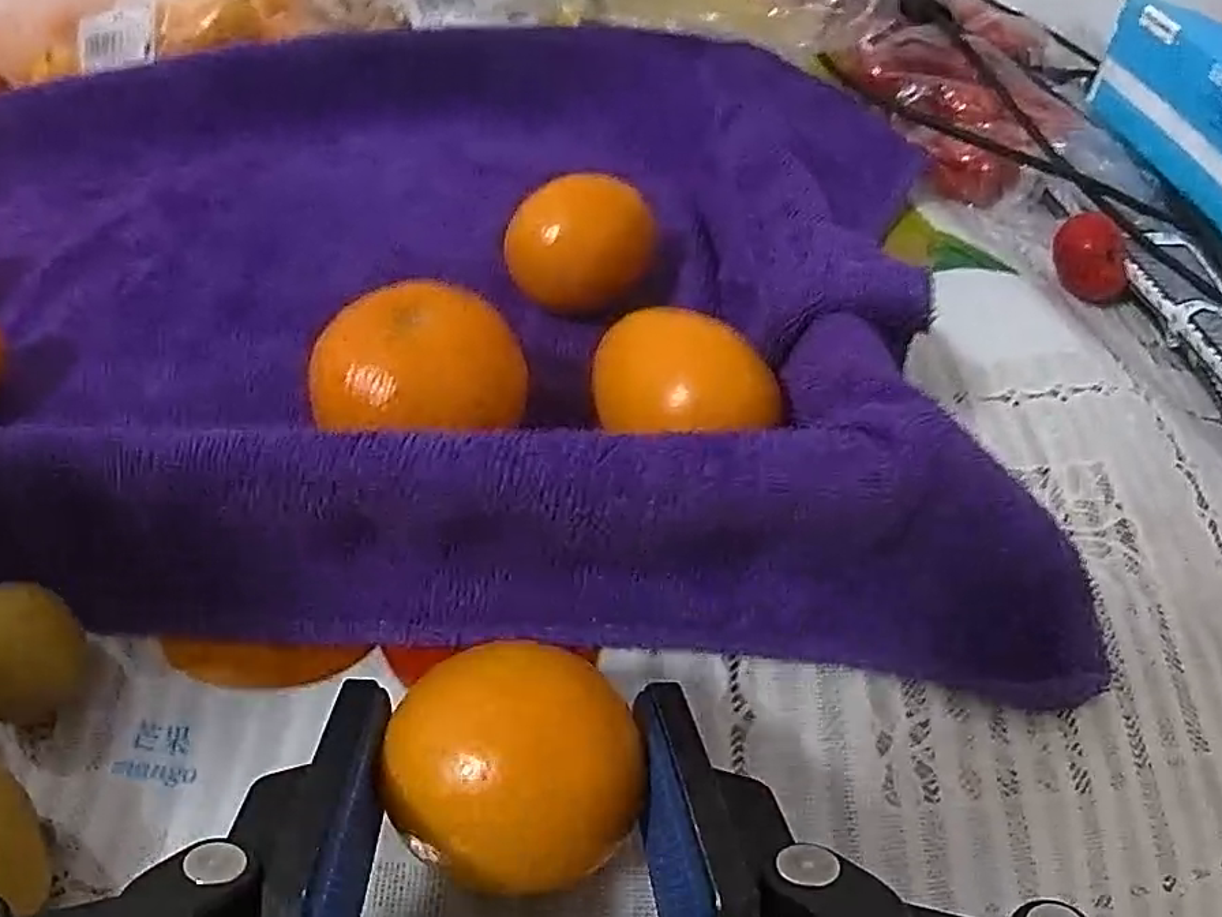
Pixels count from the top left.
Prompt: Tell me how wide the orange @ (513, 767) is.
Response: It measures about 3.3 centimeters.

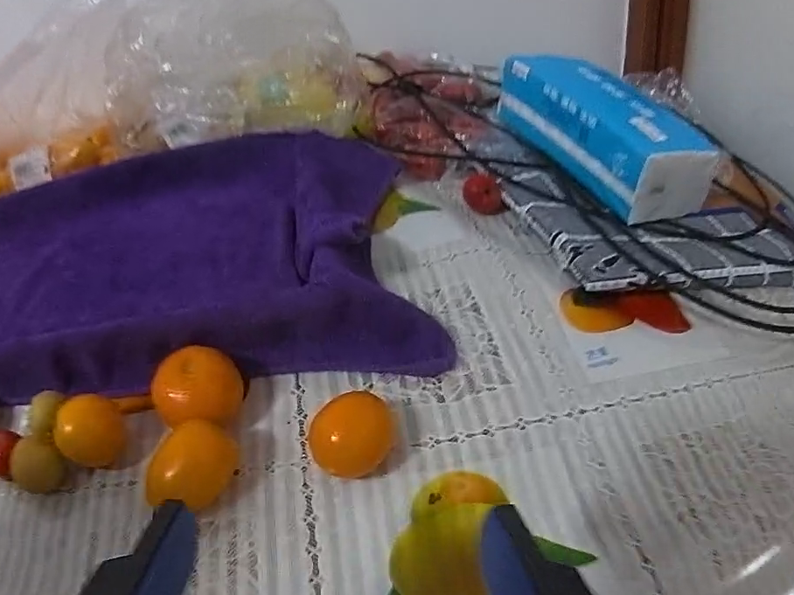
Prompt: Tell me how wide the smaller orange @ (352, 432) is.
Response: It measures about 3.3 centimeters.

